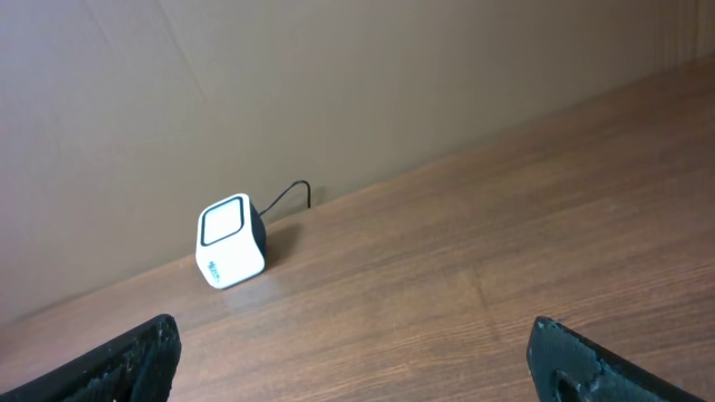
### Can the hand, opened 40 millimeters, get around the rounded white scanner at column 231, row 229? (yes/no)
no

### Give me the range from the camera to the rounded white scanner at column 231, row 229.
523 millimeters from the camera.

